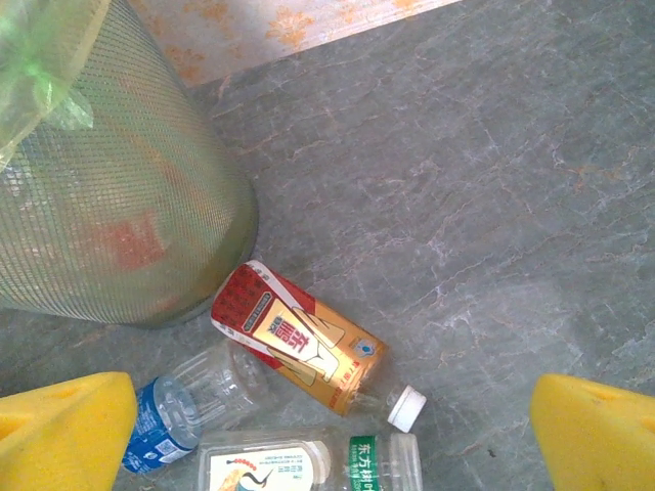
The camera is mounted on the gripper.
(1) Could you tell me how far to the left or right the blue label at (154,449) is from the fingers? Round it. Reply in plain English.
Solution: Measured left/right from the fingertips, the blue label at (154,449) sits 14 centimeters left.
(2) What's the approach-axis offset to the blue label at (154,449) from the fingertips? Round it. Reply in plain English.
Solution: To be level with the blue label at (154,449), the gripper must still advance 14 centimeters.
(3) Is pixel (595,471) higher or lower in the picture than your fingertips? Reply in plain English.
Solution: Pixel (595,471) is lower in the picture.
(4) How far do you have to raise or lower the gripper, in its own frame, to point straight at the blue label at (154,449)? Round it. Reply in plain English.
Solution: For the arm to point straight at the blue label at (154,449), its up/down shift in the gripper's own frame is 21 centimeters down.
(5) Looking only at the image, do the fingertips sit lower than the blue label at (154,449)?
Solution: No.
